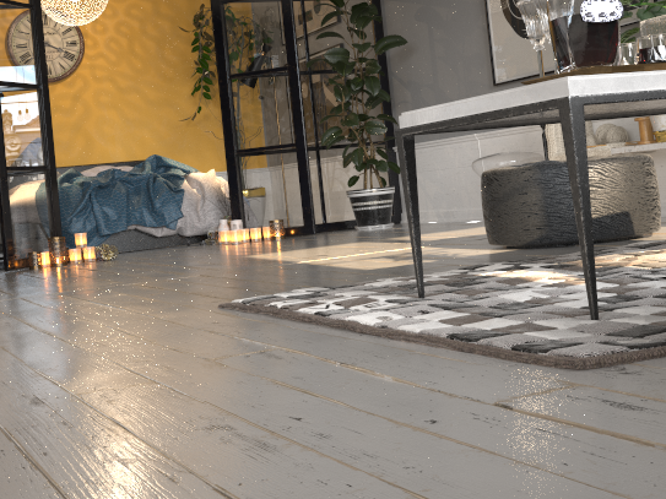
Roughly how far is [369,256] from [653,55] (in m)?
2.70

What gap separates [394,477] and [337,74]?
23.6ft

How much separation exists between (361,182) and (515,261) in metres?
4.69

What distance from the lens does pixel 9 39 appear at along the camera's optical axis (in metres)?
6.94

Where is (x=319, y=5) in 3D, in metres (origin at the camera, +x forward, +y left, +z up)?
(7.75, 0.10, 1.77)

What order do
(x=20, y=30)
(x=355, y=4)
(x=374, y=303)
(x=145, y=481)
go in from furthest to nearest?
(x=355, y=4), (x=20, y=30), (x=374, y=303), (x=145, y=481)

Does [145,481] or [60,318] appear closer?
[145,481]

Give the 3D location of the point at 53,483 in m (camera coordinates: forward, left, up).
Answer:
(1.37, 0.35, -0.29)

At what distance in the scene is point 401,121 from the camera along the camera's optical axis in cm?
283

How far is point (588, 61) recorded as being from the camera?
2.33m

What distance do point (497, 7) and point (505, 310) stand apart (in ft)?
15.9

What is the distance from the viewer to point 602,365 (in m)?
1.79

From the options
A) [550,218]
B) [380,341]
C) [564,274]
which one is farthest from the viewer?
[550,218]

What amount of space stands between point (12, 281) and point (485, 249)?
2.62 m

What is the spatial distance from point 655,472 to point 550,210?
3.25 meters

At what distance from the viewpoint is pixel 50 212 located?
7292 millimetres

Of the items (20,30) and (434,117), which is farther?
(20,30)

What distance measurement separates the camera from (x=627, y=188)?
4.39 m

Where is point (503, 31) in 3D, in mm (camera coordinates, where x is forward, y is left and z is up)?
(6955, -1098, 1405)

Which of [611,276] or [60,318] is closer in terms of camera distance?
[611,276]

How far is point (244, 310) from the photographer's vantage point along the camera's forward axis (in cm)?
313

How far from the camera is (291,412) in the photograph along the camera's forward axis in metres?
1.68

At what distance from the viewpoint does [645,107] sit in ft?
9.29
